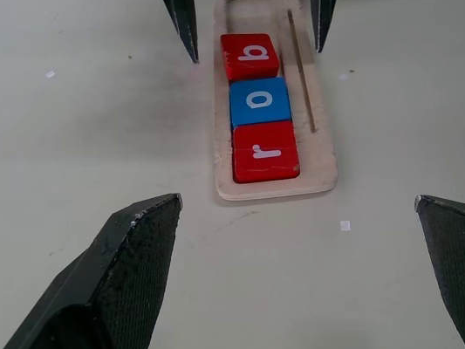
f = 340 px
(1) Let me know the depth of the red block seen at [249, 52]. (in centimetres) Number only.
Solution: 19.7
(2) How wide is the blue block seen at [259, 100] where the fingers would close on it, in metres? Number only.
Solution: 0.031
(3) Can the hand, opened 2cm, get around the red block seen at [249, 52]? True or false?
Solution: False.
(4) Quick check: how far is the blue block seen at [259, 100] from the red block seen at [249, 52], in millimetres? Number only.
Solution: 36
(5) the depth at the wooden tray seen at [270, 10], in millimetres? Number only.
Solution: 228
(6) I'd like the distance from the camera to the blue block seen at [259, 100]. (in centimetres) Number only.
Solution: 18.2
